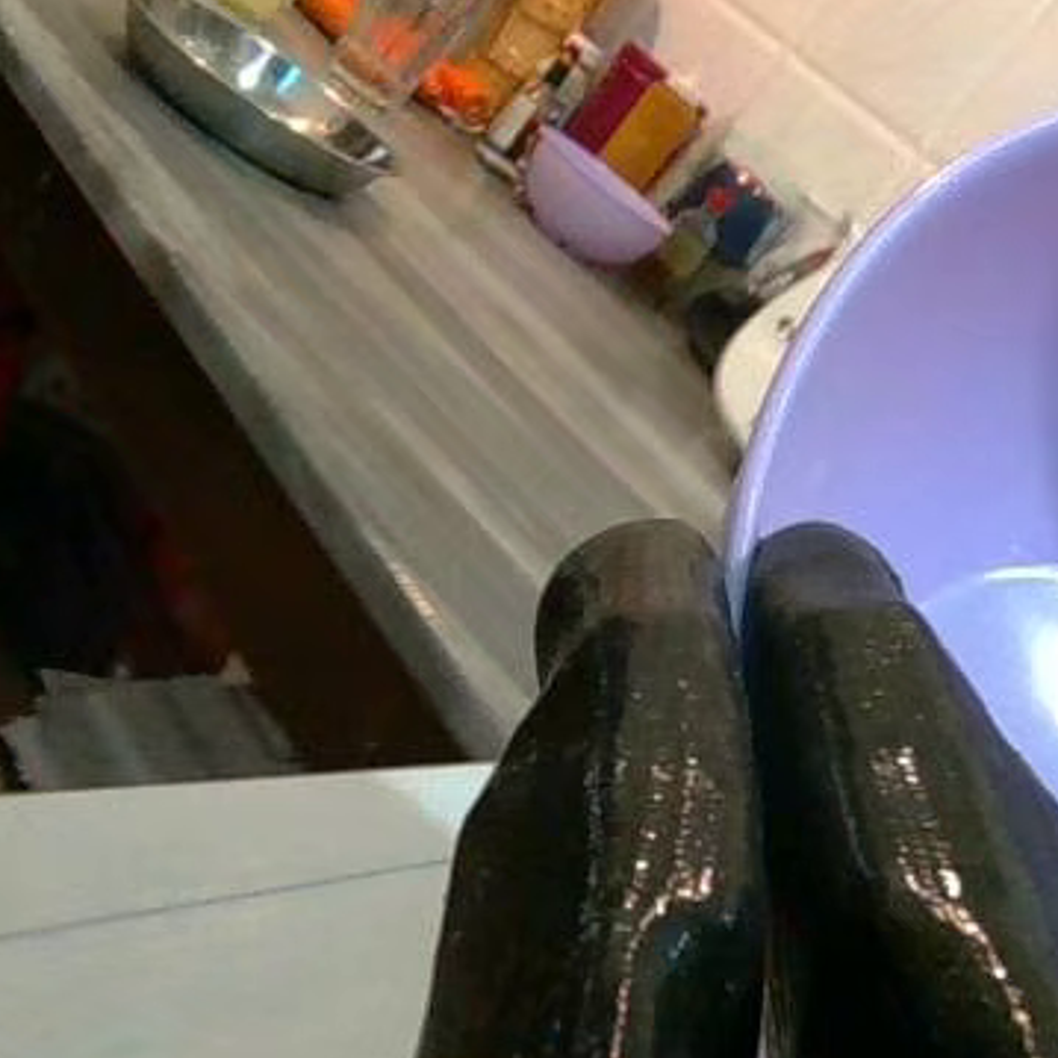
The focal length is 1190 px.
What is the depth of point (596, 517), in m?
0.51
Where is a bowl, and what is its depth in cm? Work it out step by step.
Position in the image: (584, 207)
Opposite edges: (530, 159), (642, 255)
Size in pixels = √((642 − 530)² + (255 − 159)²) = 148 px
Physical size ≈ 12.1 cm
Distance = focal length × physical size / size in pixels = 1190 × 12.1 / 148 = 97.3 cm
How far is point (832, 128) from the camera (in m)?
1.12
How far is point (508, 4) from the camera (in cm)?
118.5
